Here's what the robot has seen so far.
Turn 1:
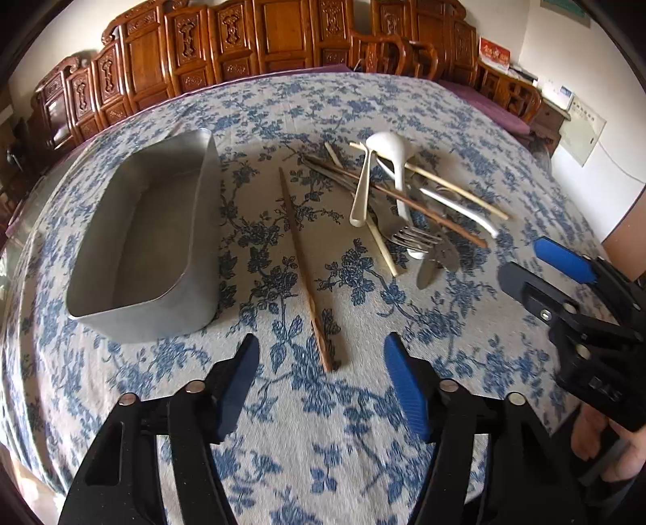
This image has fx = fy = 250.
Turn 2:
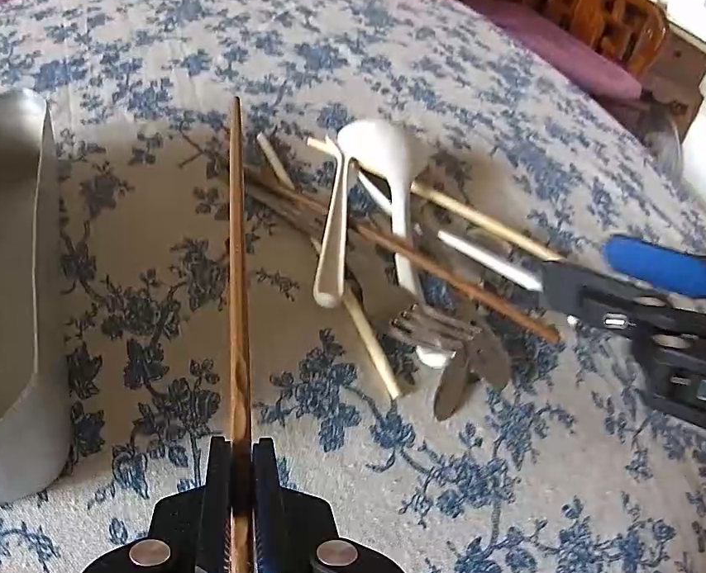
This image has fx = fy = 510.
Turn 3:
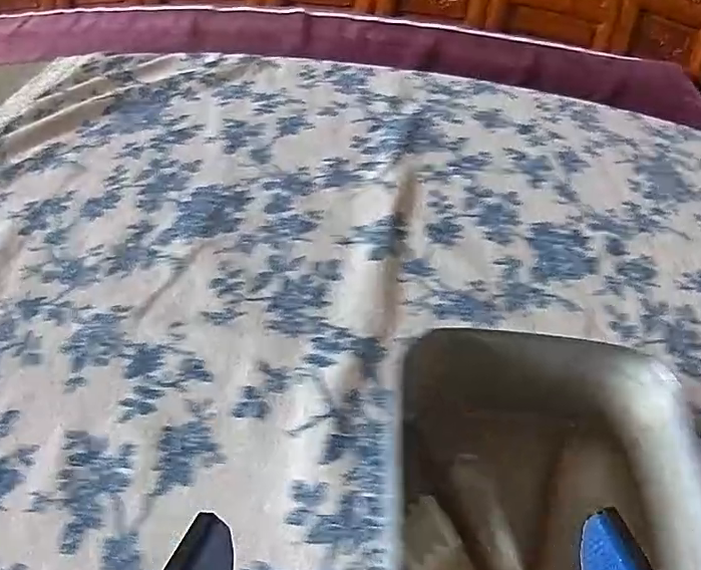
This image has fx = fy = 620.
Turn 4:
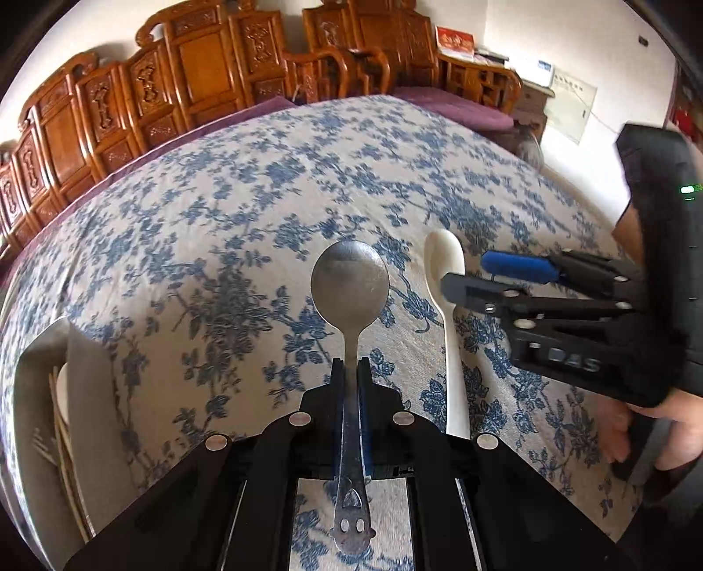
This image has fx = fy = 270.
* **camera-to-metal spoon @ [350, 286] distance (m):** 0.143
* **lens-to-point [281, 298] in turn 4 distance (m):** 0.187
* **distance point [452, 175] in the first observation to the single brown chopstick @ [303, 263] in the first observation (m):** 0.218
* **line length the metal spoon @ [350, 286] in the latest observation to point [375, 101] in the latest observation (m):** 0.546
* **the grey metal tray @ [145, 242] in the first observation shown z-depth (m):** 0.197
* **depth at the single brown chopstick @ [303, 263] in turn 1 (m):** 0.186
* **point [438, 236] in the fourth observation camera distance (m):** 0.194
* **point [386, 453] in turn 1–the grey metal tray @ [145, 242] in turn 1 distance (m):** 0.265
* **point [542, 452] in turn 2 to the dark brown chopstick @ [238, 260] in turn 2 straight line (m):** 0.156
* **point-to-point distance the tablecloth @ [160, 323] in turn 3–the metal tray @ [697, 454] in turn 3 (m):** 0.259
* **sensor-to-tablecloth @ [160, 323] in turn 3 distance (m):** 0.309
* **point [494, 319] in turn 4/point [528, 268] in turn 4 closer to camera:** point [528, 268] in turn 4
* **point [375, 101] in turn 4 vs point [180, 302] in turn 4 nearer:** point [180, 302] in turn 4
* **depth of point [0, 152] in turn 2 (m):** 0.232
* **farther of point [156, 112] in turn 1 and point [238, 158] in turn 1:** point [156, 112] in turn 1
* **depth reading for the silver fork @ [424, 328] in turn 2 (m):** 0.235
